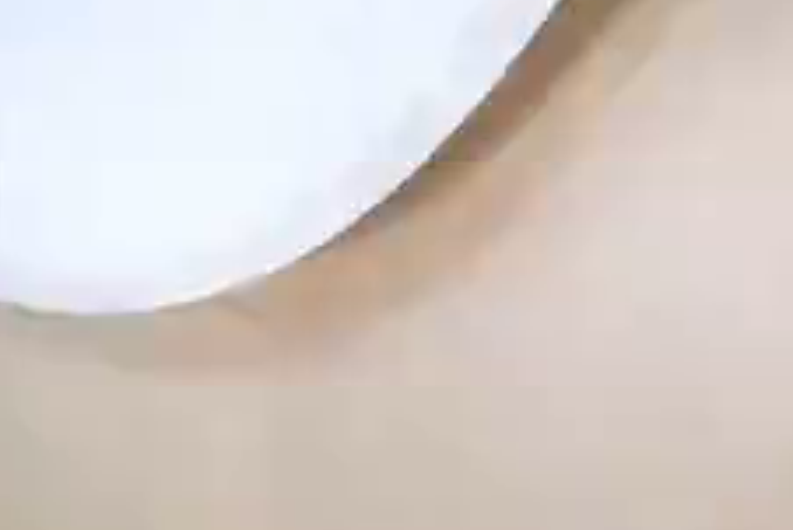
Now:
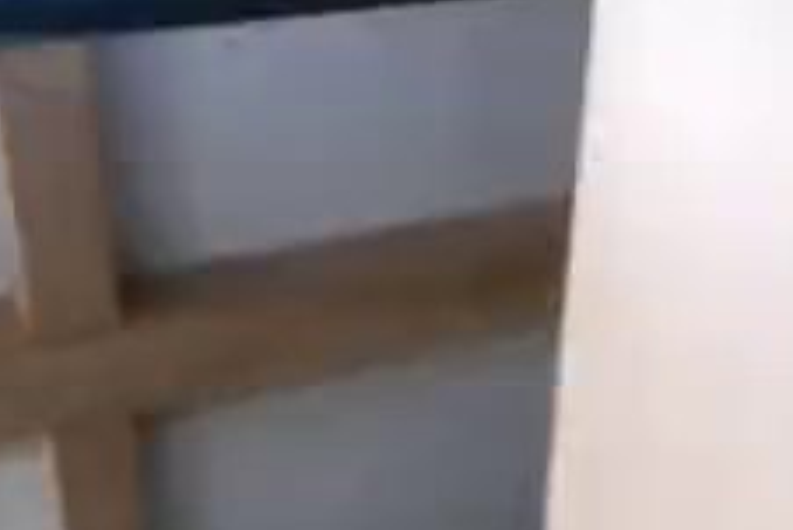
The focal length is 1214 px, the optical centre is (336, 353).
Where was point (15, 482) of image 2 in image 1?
out of view
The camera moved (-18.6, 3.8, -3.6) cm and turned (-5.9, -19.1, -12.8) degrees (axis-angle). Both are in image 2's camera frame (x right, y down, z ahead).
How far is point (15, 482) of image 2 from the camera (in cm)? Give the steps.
Same point in image 1: out of view, so can't triangulate
Depth ~ 67.8 cm
